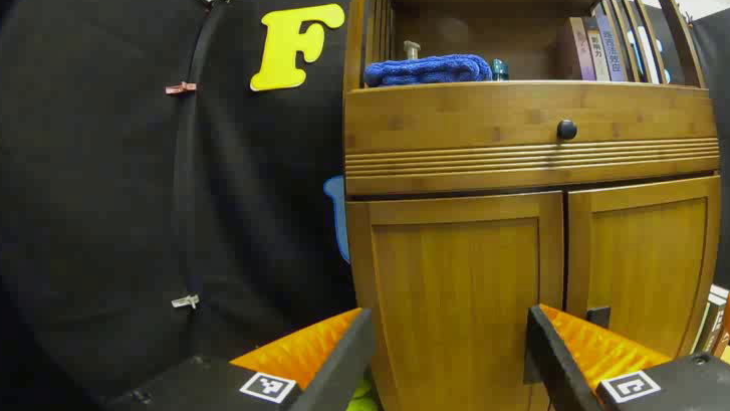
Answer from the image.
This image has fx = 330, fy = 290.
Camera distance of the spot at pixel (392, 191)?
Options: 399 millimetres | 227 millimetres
399 millimetres
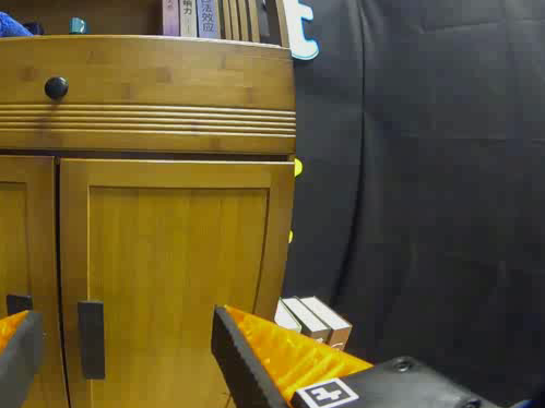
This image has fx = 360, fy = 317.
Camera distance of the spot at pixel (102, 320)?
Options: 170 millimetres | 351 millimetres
351 millimetres
